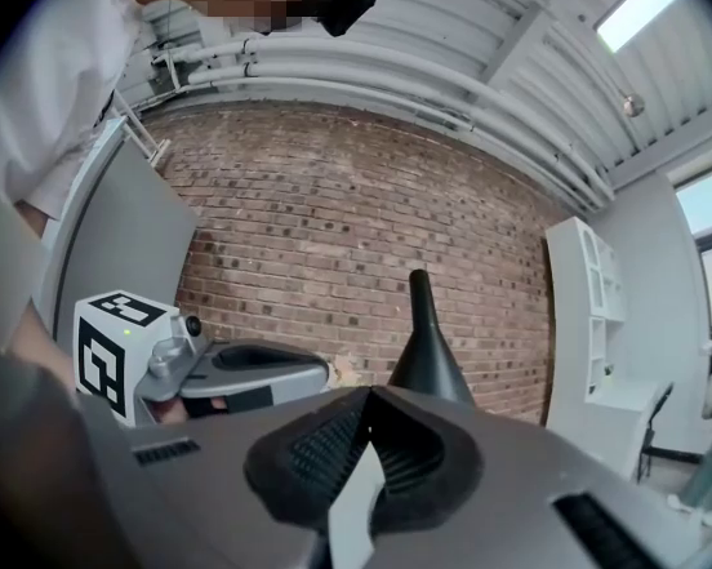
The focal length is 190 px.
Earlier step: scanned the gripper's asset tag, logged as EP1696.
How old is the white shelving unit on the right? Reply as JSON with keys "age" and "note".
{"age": null, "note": "can't tell from a photo"}

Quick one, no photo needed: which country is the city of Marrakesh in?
Marrakesh is in Morocco.

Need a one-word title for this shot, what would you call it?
Workshop

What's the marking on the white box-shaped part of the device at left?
It has black-and-white square fiducial-style markers on its faces.

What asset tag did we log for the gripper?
It was EP1696.

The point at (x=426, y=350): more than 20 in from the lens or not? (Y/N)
N

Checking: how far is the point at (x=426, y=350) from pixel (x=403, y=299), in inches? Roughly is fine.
23

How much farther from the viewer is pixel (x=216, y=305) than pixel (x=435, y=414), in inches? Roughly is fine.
27

